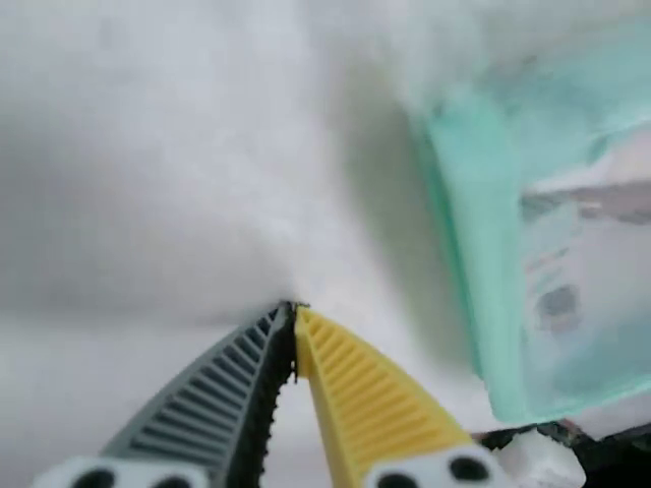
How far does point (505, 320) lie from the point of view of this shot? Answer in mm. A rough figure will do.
148 mm.
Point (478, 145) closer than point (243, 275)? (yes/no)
Yes.
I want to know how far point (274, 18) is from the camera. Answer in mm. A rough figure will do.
98 mm.
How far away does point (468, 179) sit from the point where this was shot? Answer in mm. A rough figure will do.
109 mm.
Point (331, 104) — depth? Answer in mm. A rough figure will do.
111 mm.
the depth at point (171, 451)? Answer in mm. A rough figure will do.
79 mm.
